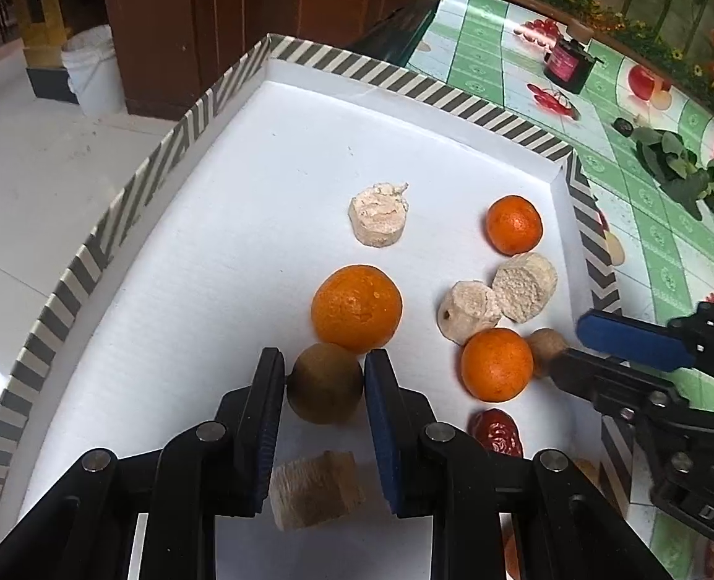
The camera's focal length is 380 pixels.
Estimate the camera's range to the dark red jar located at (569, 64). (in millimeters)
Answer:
357 millimeters, roughly.
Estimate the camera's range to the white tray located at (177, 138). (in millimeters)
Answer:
147 millimeters, roughly.
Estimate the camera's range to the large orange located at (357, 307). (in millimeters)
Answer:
133 millimeters, roughly.
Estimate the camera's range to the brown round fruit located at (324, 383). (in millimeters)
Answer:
117 millimeters, roughly.
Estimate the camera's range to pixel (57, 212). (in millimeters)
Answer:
1016 millimeters, roughly.
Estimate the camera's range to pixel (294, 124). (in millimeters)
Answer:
213 millimeters, roughly.
